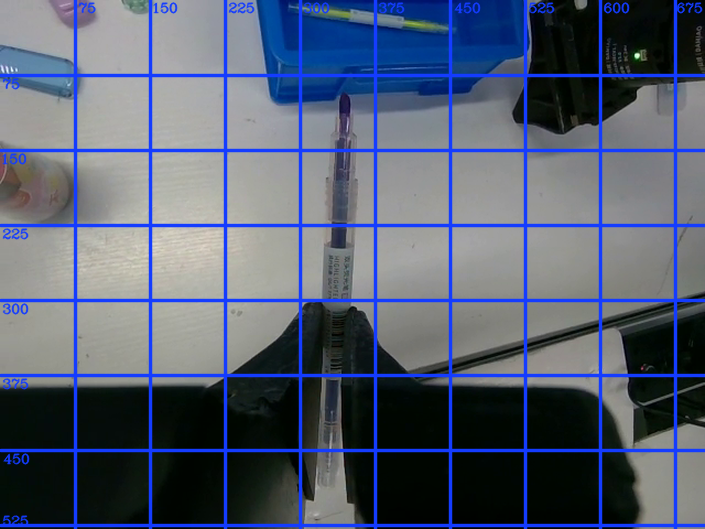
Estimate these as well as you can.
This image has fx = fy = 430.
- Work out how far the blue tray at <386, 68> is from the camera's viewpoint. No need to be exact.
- Approximately 31 cm.
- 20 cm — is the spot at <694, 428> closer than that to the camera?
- No.
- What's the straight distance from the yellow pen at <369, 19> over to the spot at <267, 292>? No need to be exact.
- Approximately 25 cm.
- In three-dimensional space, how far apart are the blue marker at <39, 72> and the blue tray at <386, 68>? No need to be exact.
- Approximately 25 cm.
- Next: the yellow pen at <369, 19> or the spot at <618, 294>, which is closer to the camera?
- The yellow pen at <369, 19>.
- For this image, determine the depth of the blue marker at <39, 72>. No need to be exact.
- Approximately 31 cm.
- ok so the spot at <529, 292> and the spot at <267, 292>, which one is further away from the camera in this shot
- The spot at <529, 292>.
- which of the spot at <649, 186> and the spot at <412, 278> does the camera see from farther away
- The spot at <649, 186>.
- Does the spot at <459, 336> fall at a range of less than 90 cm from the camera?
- Yes.
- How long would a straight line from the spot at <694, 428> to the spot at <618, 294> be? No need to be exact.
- Approximately 18 cm.
